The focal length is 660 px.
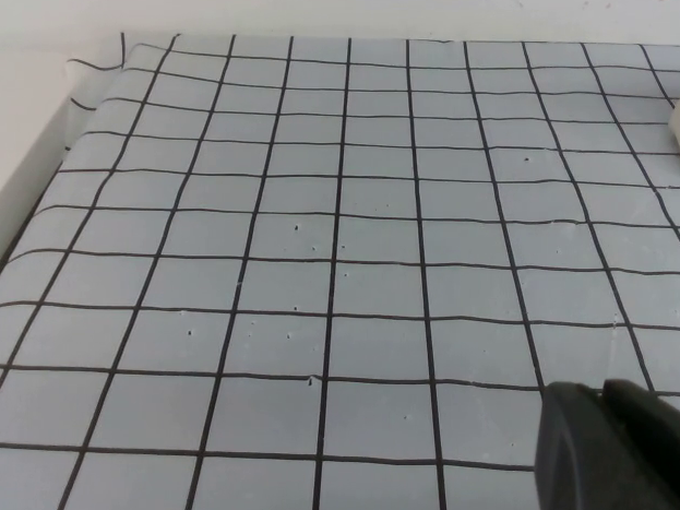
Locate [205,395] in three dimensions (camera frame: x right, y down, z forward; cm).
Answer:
(-7.2, 7.6, 35.2)

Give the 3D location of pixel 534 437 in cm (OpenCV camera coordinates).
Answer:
(9.7, 9.1, 33.0)

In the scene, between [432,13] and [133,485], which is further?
[432,13]

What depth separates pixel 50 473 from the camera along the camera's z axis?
318 mm

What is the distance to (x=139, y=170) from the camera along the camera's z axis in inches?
20.63

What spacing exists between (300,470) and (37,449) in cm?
13.2

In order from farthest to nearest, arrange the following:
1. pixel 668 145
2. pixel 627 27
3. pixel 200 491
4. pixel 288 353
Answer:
pixel 627 27 → pixel 668 145 → pixel 288 353 → pixel 200 491

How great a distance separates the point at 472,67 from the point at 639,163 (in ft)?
0.683

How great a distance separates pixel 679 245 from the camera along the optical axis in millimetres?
443

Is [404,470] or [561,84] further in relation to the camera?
[561,84]

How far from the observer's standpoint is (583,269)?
427mm

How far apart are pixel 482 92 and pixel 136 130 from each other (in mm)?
315

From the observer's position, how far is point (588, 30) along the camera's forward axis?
0.699 metres

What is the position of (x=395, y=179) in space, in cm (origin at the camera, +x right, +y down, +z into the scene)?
(4.3, -5.8, 51.0)

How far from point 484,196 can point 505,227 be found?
0.132 feet

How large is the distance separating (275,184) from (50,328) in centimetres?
19.4

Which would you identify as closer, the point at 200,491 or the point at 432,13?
the point at 200,491

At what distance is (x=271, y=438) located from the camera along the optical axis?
0.331 meters

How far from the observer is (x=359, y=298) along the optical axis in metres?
0.408

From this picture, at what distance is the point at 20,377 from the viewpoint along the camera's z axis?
0.364 m

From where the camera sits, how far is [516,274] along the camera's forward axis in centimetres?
42.4

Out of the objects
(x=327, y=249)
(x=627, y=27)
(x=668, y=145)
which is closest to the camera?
(x=327, y=249)

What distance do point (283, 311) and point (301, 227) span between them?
3.31 inches
